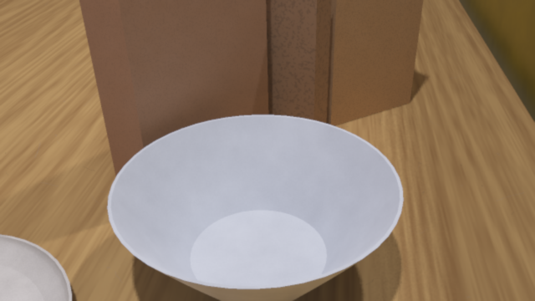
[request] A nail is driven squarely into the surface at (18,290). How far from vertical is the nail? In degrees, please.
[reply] 0 degrees
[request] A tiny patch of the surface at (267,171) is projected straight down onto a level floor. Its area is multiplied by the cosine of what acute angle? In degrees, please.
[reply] 54 degrees
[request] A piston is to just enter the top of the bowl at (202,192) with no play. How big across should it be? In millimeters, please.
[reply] 164 millimetres
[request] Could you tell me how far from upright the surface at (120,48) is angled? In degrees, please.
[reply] 0 degrees
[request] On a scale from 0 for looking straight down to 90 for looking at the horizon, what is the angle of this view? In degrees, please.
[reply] 59 degrees
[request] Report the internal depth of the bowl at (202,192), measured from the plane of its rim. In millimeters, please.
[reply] 54 millimetres
